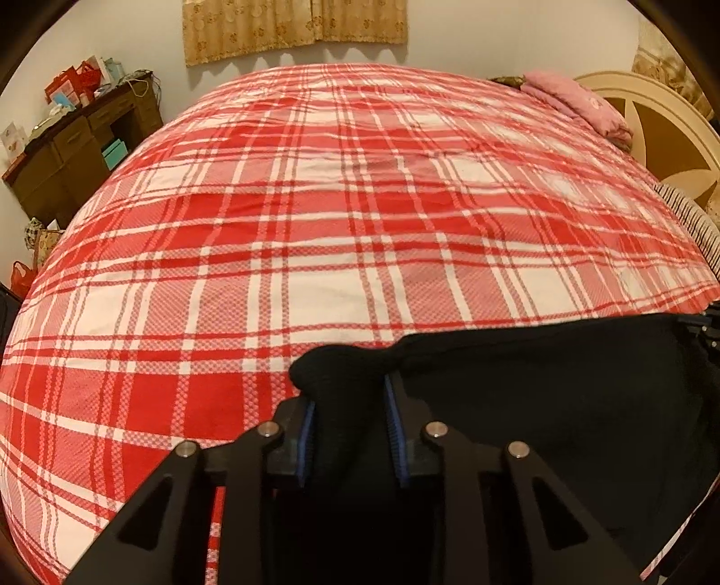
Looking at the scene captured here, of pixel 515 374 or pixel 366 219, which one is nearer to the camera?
pixel 515 374

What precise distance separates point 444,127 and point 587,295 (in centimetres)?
31.9

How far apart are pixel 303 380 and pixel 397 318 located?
0.240ft

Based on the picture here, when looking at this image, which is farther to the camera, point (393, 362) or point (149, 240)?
point (149, 240)

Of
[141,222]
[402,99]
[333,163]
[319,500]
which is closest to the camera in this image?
[319,500]

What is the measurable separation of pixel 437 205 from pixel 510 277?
0.290ft

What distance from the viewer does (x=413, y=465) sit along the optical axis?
0.067 m

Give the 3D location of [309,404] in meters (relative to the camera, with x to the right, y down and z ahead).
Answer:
(-0.016, 0.034, 0.095)

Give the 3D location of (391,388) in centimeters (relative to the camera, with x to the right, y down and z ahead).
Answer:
(1.5, 3.1, 10.3)

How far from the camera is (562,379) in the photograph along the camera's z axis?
0.413 feet

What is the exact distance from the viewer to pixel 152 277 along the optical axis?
16.1 cm

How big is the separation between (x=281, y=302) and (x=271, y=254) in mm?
40

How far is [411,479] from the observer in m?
0.064

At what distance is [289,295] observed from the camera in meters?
0.164

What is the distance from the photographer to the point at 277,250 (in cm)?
18.2

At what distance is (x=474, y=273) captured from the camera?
0.597ft

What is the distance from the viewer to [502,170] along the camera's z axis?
276mm

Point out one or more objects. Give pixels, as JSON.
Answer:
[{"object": "headboard", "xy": [662, 134]}]
